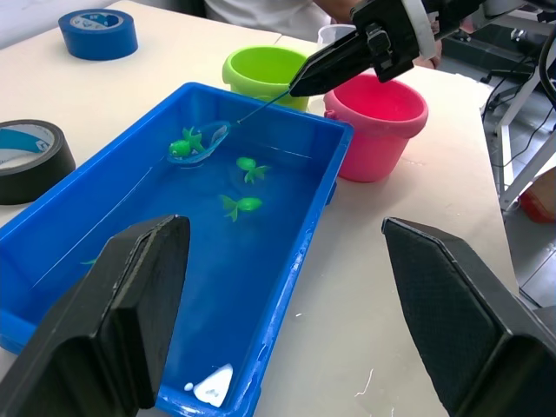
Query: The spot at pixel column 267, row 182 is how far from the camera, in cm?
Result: roughly 34.2 centimetres
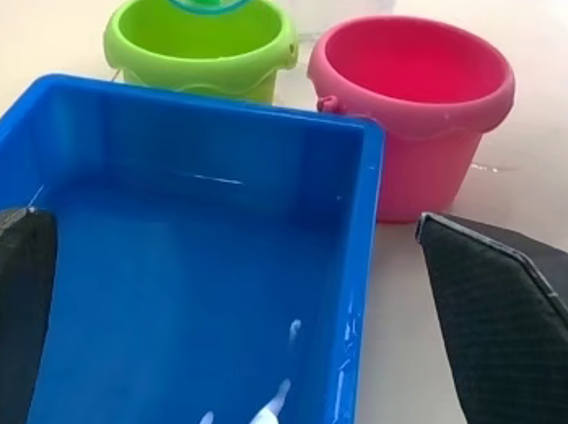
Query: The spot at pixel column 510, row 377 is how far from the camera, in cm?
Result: roughly 7.6 centimetres
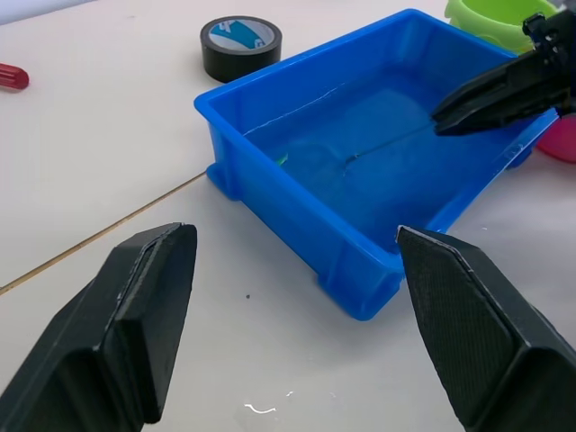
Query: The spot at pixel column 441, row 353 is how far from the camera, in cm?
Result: roughly 7.4 centimetres
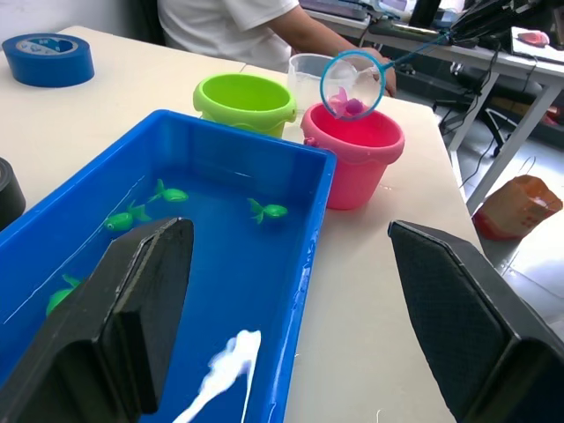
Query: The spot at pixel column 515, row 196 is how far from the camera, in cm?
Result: roughly 147.4 centimetres
